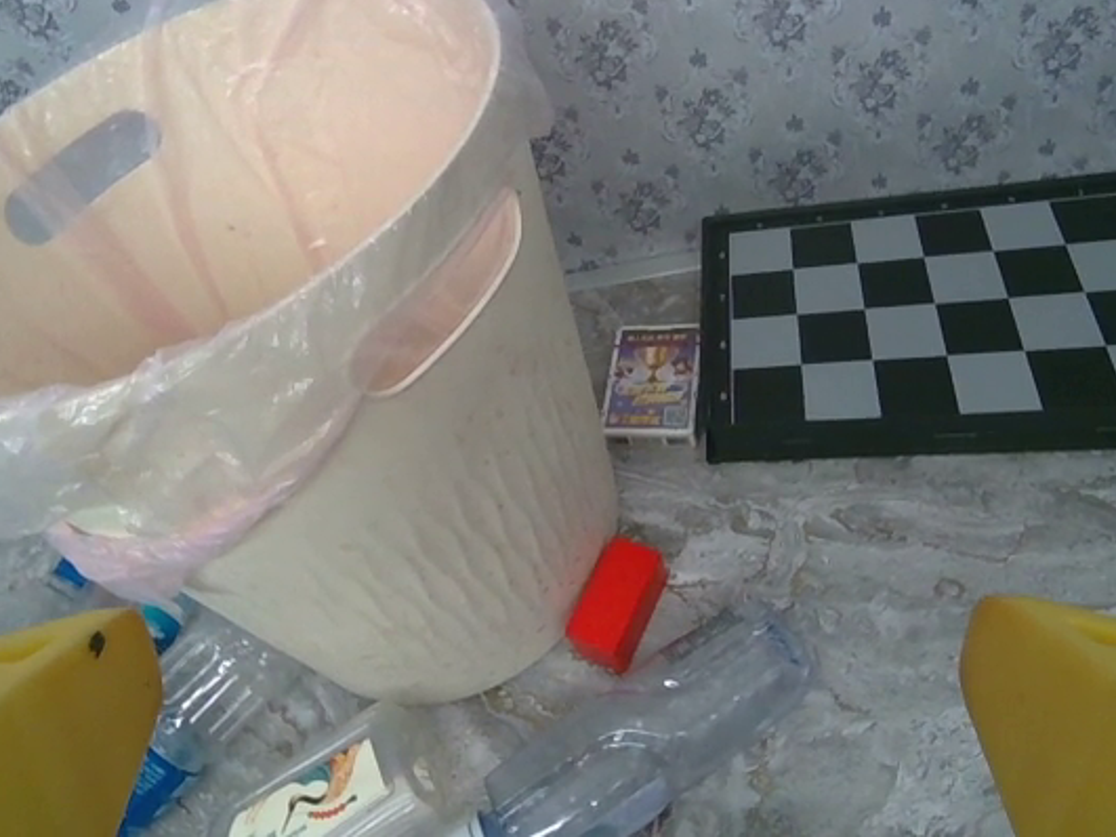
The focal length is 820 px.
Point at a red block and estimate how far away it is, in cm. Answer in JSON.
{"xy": [616, 600], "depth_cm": 42.7}
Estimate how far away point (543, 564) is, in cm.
39.4
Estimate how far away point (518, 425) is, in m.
0.330
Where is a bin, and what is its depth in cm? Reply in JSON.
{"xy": [299, 356], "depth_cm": 23.0}
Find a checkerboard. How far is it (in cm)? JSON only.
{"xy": [969, 312], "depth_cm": 47.5}
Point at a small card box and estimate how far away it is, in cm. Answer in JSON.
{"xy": [654, 379], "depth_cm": 53.3}
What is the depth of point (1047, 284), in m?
0.473
